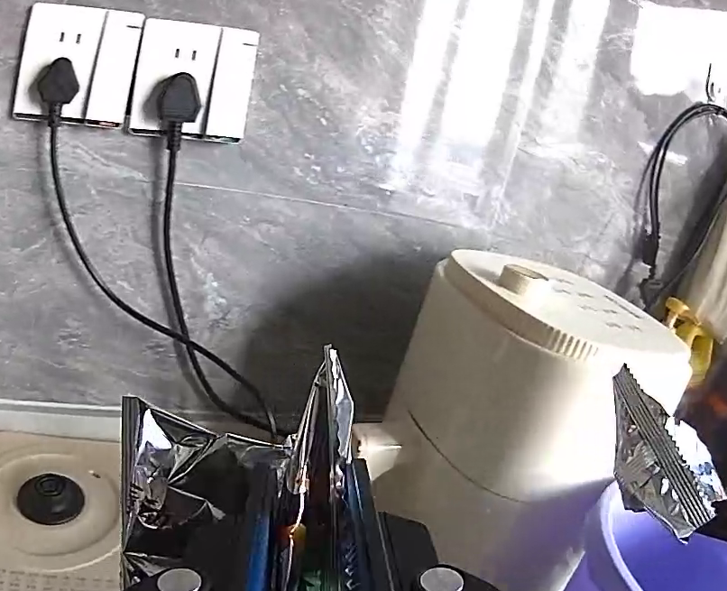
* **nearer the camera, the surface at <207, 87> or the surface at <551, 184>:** The surface at <207, 87>.
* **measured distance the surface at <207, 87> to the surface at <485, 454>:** 32.8 centimeters.
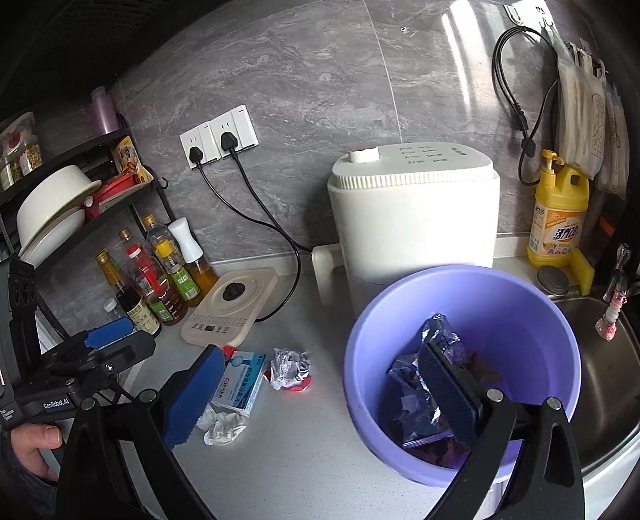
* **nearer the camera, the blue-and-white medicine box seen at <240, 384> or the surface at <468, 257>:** The surface at <468, 257>.
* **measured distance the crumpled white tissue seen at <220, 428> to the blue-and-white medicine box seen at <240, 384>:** 7.9 centimeters.
